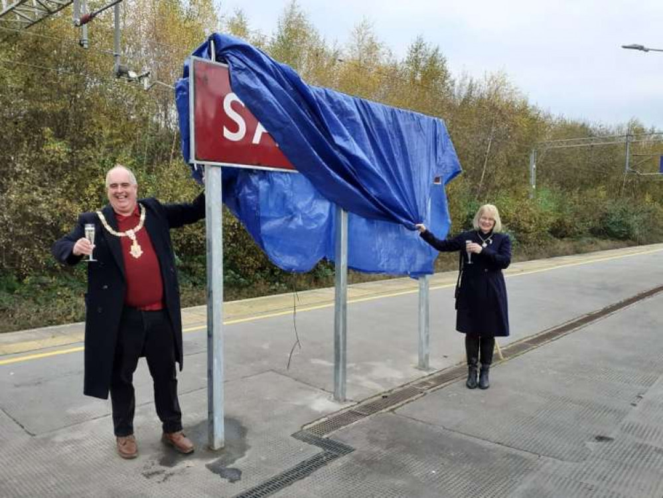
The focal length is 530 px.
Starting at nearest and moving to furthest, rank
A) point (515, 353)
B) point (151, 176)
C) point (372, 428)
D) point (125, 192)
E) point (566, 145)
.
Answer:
point (125, 192), point (372, 428), point (515, 353), point (151, 176), point (566, 145)

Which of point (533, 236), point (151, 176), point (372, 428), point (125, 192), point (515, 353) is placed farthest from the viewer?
point (533, 236)

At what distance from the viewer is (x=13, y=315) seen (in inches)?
296

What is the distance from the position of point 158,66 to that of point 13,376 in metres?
10.5

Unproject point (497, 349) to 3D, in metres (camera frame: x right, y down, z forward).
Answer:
(1.85, 1.12, 5.87)

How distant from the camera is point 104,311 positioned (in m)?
3.07

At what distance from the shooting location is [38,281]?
874 centimetres

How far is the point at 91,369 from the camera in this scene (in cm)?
312

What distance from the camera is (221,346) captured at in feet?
11.4

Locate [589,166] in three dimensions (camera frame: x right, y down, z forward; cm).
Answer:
(1681, -535, 3444)

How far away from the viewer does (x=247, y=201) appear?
3787 mm

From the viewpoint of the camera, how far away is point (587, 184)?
34.8m

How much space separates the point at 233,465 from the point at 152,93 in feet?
35.3

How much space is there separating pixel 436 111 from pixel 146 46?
36.5 feet

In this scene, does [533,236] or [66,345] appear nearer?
[66,345]

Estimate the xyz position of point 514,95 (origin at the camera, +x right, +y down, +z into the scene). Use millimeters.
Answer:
(8580, -7223, 24797)

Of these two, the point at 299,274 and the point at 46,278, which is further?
the point at 299,274

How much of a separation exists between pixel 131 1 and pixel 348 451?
13.7 m

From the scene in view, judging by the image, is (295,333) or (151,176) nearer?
(295,333)

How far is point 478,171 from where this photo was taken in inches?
898

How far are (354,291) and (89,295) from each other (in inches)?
307

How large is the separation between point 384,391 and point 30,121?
8.26 m

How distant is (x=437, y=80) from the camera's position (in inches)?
911
